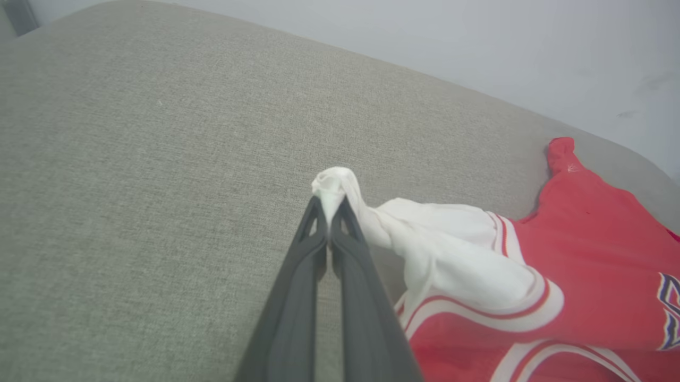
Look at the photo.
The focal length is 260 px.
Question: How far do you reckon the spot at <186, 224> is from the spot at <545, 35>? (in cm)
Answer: approx 71.6 cm

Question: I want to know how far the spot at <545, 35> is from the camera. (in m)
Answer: 0.523 m, roughly.

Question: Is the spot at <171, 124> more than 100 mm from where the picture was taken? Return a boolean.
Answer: True

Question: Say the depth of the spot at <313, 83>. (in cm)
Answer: Close to 29.5 cm.

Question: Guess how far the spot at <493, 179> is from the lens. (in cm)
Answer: Close to 26.2 cm.

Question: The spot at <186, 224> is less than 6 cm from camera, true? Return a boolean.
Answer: False

